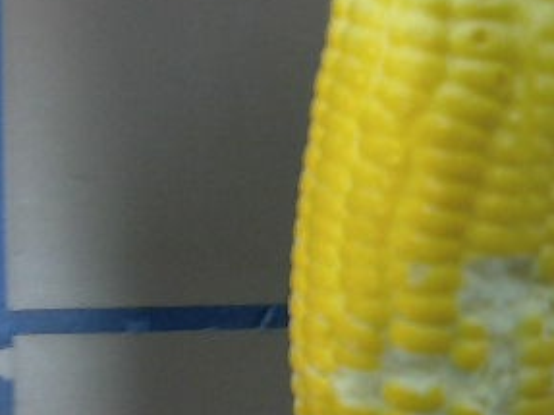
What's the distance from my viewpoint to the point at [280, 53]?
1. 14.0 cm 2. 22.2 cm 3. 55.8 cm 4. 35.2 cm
4.

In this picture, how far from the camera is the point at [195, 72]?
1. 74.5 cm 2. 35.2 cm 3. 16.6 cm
2.

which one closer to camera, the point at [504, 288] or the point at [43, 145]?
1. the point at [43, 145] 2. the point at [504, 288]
2.

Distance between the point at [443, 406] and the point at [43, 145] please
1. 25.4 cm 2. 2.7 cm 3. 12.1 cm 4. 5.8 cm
1.

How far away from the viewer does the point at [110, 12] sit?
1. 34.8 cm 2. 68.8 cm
1.

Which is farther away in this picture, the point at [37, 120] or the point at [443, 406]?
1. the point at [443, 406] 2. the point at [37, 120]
2.

